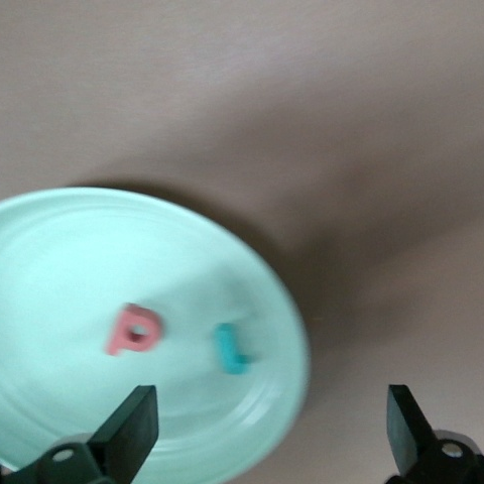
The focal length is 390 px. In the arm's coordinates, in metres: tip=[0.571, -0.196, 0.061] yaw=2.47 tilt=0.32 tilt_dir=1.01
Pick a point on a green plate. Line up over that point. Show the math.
Green plate: at (64, 256)
Spot straight below the gripper: (275, 324)
Gap right in the picture ≈ -0.109 m
Gap up in the picture ≈ 0.039 m
Picture right, in the arm's axes = (cos(yaw), sin(yaw)) = (cos(2.47), sin(2.47)) = (-0.783, 0.622)
Picture up, in the arm's axes = (-sin(yaw), cos(yaw)) = (-0.622, -0.783)
Move = gap right * picture right + gap up * picture up = -0.109 * (-0.783, 0.622) + 0.039 * (-0.622, -0.783) = (0.061, -0.098) m
Target = tip + move = (0.571, -0.196) + (0.061, -0.098) = (0.632, -0.294) m
Length of the move = sqrt(0.061^2 + (-0.098)^2) = 0.115 m
Lined up before moving (within 0.02 m)? 0.115 >= 0.02, so no
